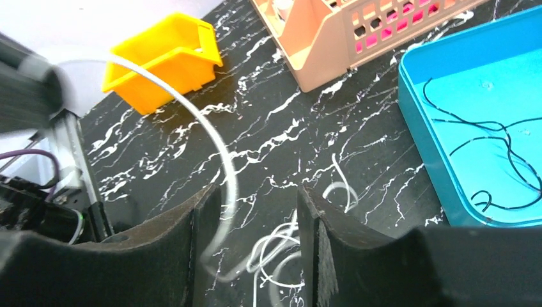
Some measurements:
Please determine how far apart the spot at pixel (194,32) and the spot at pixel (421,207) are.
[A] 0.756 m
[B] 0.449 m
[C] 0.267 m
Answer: B
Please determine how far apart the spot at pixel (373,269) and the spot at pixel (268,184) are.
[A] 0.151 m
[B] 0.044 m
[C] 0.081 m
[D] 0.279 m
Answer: D
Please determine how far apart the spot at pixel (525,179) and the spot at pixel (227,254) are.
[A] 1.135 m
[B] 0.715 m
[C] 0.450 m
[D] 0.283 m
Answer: D
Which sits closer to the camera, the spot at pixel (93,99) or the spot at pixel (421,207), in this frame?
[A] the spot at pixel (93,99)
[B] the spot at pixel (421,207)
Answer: B
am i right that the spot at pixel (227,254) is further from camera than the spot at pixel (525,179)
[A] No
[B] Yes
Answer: B
